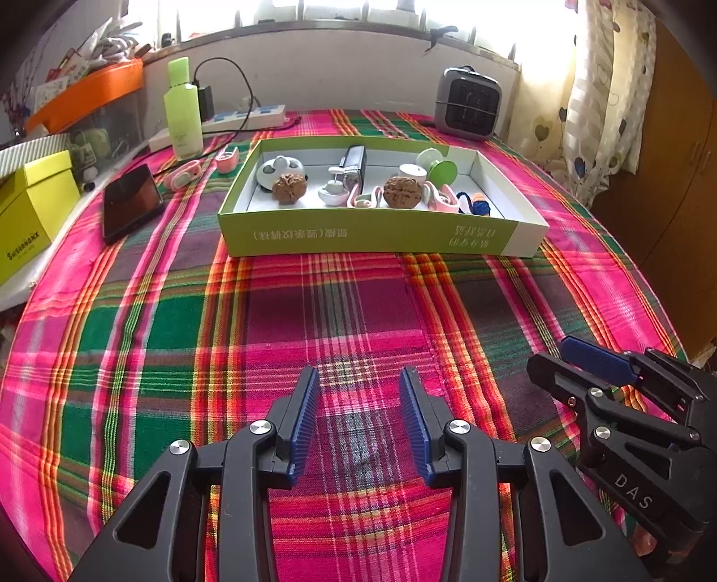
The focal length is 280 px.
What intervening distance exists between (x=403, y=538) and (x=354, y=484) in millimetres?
34

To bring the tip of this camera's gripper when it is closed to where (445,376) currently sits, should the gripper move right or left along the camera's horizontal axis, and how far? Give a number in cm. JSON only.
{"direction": "right", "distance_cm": 4.5}

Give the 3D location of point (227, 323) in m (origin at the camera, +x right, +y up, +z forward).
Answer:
(-0.074, -0.011, 0.144)

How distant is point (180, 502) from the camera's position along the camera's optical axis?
0.043m

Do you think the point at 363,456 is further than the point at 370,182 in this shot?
No

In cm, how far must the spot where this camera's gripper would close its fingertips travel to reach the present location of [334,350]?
1.9

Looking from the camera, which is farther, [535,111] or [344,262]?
[535,111]

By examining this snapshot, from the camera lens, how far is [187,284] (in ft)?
0.517

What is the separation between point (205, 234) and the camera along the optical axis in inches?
7.45

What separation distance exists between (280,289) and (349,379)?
6.9 cm

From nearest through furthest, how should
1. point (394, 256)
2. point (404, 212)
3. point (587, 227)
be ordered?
point (404, 212)
point (394, 256)
point (587, 227)

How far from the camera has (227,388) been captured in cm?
12.1

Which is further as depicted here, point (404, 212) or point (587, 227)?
point (587, 227)

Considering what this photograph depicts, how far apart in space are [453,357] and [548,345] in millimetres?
74

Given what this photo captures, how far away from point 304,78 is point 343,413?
0.652 m

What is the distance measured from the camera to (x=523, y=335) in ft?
0.503

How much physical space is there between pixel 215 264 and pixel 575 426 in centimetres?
25.3

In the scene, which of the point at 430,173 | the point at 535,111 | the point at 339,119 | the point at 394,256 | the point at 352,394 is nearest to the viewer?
the point at 352,394

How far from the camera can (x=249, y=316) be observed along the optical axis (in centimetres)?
14.7

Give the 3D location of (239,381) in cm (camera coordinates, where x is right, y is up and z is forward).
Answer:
(-5.9, -3.8, 12.4)

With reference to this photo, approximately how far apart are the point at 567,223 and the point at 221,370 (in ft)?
1.234

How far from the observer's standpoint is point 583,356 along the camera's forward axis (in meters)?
0.127

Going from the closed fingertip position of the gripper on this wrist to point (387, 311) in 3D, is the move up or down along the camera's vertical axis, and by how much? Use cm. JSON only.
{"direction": "up", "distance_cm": 3.0}

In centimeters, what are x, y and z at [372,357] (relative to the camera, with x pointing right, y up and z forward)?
(0.7, -2.7, 13.9)

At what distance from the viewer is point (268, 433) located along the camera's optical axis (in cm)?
7.4

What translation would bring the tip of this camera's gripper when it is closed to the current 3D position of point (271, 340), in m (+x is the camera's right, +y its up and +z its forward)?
(-0.046, 0.016, 0.009)

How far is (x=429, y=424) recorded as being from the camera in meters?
0.080
